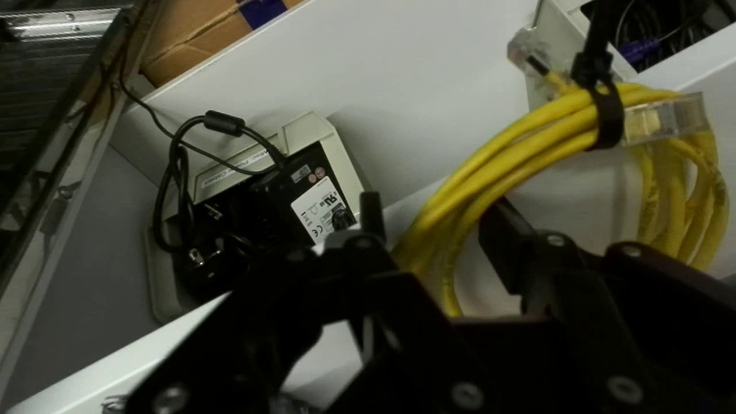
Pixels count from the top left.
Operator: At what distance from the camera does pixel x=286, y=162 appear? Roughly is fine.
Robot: Approx. 16 inches.
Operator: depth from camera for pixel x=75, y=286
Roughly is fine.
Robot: Approx. 13 inches.
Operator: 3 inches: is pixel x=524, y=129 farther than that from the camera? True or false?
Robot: True.
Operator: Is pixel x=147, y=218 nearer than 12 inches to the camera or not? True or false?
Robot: False.
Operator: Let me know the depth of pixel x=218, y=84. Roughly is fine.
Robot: Approx. 18 inches.
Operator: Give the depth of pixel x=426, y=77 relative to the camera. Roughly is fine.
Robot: Approx. 20 inches.
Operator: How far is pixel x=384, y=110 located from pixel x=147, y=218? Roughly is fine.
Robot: Approx. 12 inches.
